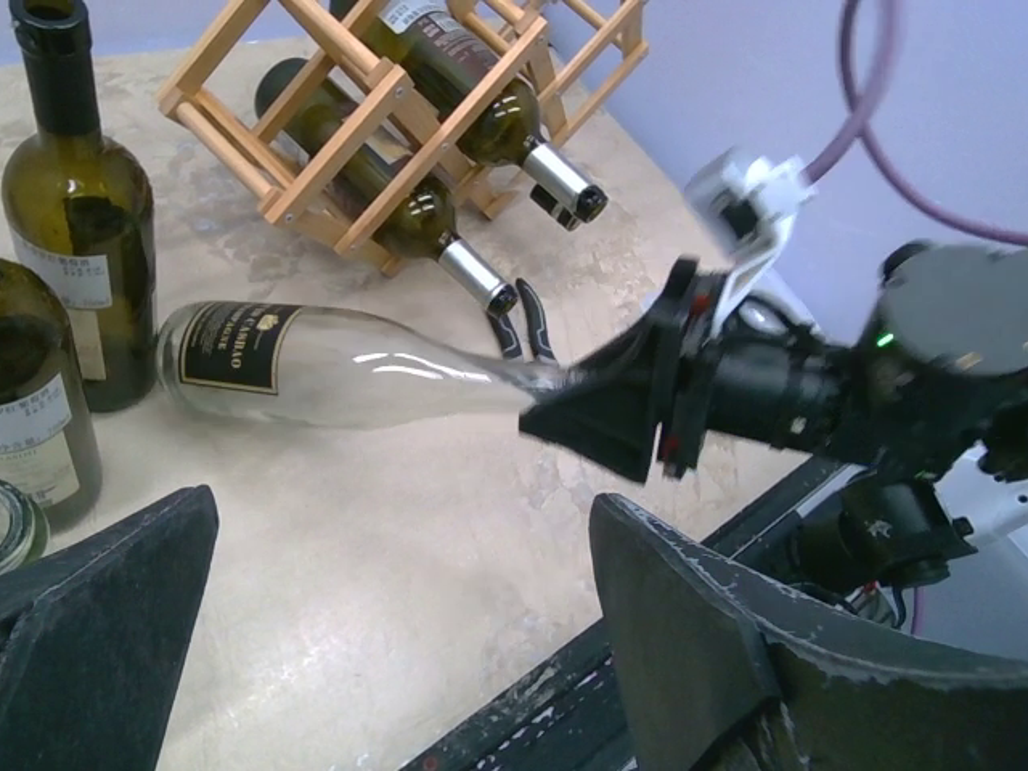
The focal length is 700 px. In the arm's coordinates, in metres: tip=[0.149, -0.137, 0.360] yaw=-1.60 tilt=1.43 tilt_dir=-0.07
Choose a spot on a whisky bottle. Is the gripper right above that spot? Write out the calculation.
Whisky bottle: pixel (305, 365)
Spot straight below the gripper: (264, 727)
Offset right in the picture ≈ -0.010 m, ignoring height (the point only appears right of the landing spot because of the viewpoint)
Offset up in the picture ≈ 0.186 m
Picture right, in the arm's axes = (cos(yaw), sin(yaw)) = (cos(-1.60), sin(-1.60)) = (-0.029, -1.000)
Picture up, in the arm's axes = (-sin(yaw), cos(yaw)) = (1.000, -0.029)
Move = offset right × picture right + offset up × picture up = -0.010 × (-0.029, -1.000) + 0.186 × (1.000, -0.029) = (0.186, 0.005) m
Target = tip + move = (0.149, -0.137) + (0.186, 0.005) = (0.335, -0.132) m
Distance to move = √(0.186² + 0.005²) = 0.186 m
Lined up (within 0.02 m)? 0.186 ≥ 0.02, so no
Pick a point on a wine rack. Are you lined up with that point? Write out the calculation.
Wine rack: pixel (297, 208)
Spot straight below the gripper: (264, 727)
Offset right in the picture ≈ -0.031 m, ignoring height (the point only appears right of the landing spot because of the viewpoint)
Offset up in the picture ≈ 0.280 m
Picture right, in the arm's axes = (cos(yaw), sin(yaw)) = (cos(-1.60), sin(-1.60)) = (-0.029, -1.000)
Picture up, in the arm's axes = (-sin(yaw), cos(yaw)) = (1.000, -0.029)
Move = offset right × picture right + offset up × picture up = -0.031 × (-0.029, -1.000) + 0.280 × (1.000, -0.029) = (0.281, 0.023) m
Target = tip + move = (0.149, -0.137) + (0.281, 0.023) = (0.430, -0.114) m
Distance to move = √(0.281² + 0.023²) = 0.282 m
Lined up (within 0.02 m)? 0.282 ≥ 0.02, so no
